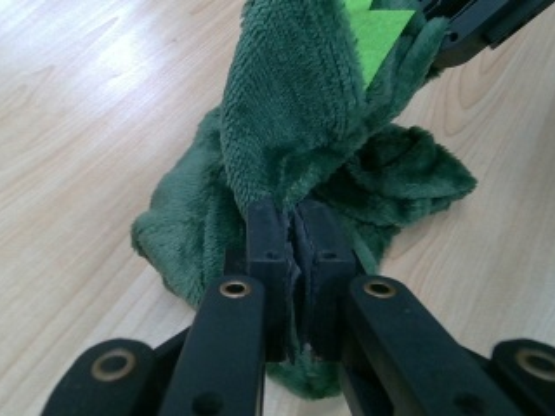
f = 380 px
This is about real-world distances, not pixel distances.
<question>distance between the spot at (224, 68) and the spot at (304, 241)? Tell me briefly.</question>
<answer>Around 9 in.</answer>
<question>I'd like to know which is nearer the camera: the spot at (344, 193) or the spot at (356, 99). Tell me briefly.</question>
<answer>It's the spot at (356, 99).</answer>
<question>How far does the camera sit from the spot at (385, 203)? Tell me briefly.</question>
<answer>Roughly 8 in from the viewpoint.</answer>
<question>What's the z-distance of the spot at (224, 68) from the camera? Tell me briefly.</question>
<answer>About 11 in from the camera.</answer>
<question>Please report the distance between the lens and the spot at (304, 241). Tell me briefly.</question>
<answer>The camera is 3 in from the spot at (304, 241).</answer>
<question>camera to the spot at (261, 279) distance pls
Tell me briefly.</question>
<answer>The depth is 3 in.</answer>
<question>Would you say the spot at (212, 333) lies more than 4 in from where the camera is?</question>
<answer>No</answer>
